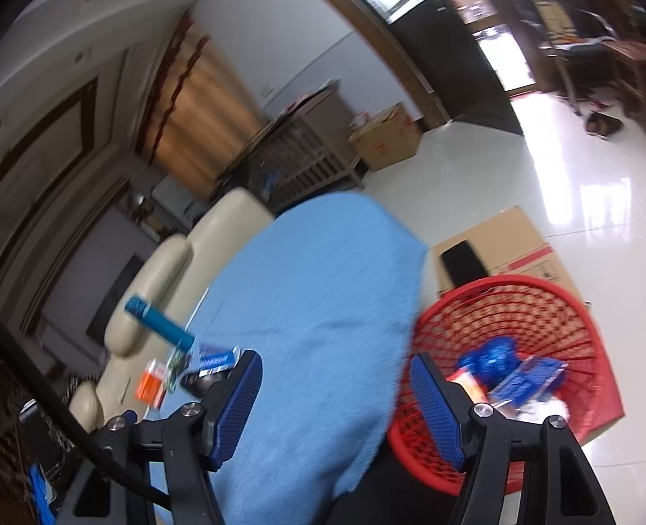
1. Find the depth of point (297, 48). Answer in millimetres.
Estimated at 1962 millimetres.
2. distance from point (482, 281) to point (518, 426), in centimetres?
About 26.4 centimetres.
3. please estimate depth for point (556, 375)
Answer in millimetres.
Looks like 203 millimetres.
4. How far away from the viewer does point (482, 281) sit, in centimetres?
28.9 centimetres, roughly.
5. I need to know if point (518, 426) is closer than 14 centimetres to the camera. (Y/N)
Y
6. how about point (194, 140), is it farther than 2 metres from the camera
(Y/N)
Y
